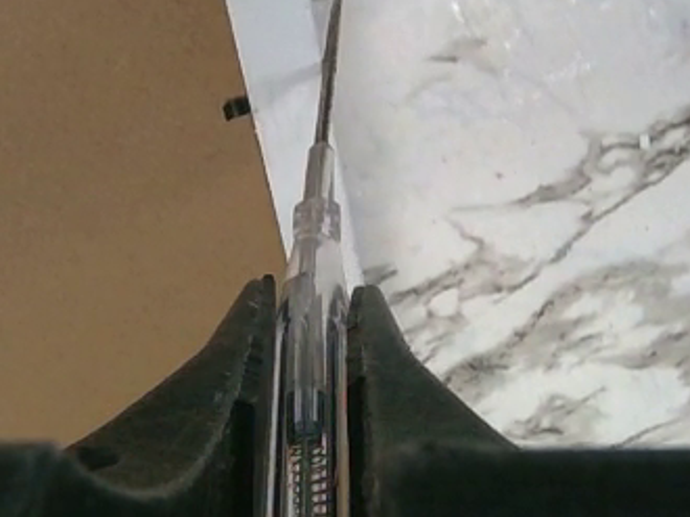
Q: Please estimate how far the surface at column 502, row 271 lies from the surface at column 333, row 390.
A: roughly 13.5 cm
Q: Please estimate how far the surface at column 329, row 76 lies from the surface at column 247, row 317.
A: roughly 8.7 cm
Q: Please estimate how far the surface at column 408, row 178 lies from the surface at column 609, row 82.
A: roughly 5.9 cm
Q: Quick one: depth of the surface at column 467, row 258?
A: About 24.0 cm from the camera.
